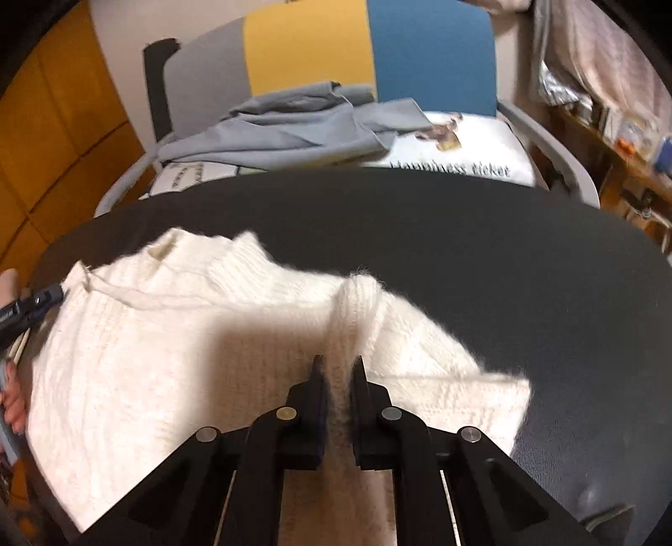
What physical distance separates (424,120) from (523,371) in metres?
0.570

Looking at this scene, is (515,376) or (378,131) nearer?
(515,376)

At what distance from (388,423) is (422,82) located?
815 mm

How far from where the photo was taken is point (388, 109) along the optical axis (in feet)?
1.612

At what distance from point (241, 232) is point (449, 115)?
0.614 meters

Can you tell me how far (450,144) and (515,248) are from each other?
0.402 m

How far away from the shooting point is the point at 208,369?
0.382 ft

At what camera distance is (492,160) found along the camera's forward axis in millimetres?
436

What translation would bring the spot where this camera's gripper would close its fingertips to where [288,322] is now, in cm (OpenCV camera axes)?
(-2.5, -2.1, 0.4)

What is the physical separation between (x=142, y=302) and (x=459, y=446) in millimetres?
197

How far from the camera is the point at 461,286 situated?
0.582 ft

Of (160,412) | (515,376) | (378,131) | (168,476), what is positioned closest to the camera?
(168,476)

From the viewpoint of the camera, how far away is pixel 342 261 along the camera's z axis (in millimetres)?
203

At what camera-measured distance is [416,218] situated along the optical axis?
8.74 inches

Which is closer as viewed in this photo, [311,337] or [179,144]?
[311,337]

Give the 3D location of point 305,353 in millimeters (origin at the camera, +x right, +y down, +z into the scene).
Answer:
(-14, 29, 121)

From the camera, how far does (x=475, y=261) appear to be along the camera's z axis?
188 millimetres

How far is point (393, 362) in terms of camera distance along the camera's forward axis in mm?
115

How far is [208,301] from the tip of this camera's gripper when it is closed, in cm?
8.6

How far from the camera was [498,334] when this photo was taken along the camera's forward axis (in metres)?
0.152

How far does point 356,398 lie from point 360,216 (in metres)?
0.183

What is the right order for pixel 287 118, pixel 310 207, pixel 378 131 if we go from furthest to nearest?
pixel 287 118 → pixel 378 131 → pixel 310 207

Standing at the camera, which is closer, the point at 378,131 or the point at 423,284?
the point at 423,284

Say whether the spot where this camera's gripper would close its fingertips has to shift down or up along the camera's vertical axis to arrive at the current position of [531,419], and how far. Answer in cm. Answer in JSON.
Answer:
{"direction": "down", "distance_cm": 4.5}

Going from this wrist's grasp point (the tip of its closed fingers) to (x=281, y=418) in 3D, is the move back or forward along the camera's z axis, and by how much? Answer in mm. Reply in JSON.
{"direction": "back", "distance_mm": 58}

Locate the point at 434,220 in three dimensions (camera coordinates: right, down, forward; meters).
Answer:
(0.091, -0.067, 0.218)

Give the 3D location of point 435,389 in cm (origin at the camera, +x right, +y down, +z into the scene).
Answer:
(4.5, 4.3, 10.4)
